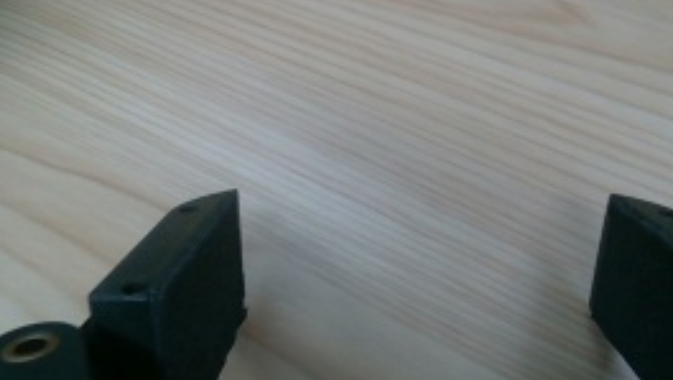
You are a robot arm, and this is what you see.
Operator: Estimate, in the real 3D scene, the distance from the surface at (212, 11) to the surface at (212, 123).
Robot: 3.7 cm
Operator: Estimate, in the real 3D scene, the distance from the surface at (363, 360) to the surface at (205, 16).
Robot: 9.8 cm
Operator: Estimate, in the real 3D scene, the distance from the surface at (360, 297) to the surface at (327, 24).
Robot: 7.4 cm
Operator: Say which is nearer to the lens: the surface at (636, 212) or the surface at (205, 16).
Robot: the surface at (636, 212)
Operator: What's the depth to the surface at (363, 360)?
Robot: 10.2 cm
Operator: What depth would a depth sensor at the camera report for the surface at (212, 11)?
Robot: 14.9 cm
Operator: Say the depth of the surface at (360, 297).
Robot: 10.8 cm
